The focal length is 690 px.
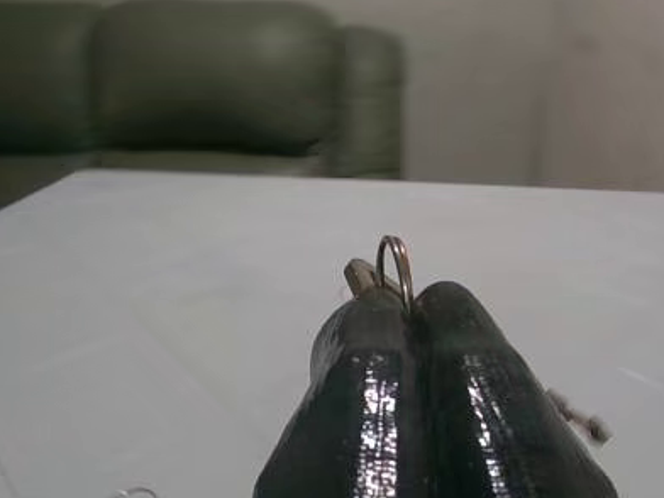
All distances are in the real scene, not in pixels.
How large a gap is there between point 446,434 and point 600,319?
448 millimetres

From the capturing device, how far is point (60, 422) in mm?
334

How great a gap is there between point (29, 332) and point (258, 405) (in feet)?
0.565

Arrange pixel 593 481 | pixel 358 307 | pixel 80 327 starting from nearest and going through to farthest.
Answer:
1. pixel 593 481
2. pixel 358 307
3. pixel 80 327

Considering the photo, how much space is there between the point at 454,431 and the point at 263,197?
0.791 metres

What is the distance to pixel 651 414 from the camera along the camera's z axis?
358 mm

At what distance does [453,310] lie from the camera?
0.085 metres

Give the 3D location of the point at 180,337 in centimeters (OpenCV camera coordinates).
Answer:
(-9.5, 5.6, 42.8)

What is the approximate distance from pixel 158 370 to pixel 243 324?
0.246 ft

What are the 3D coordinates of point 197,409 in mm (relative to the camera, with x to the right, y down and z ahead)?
(-69, 82, 351)

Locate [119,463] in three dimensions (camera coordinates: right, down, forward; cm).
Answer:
(-9.5, 9.6, 30.3)

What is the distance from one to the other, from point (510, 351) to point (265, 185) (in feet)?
2.695

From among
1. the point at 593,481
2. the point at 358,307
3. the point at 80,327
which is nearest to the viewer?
the point at 593,481

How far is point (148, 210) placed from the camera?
31.51 inches

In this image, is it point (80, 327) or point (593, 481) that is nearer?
point (593, 481)

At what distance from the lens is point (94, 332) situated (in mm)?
433

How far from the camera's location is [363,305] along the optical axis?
90 millimetres

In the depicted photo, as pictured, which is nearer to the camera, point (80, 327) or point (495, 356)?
point (495, 356)

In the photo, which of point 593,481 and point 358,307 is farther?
point 358,307

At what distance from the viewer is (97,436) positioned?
32.3cm

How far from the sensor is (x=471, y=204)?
0.831m

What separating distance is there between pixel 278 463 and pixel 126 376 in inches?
13.27

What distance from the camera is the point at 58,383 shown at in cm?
37.2
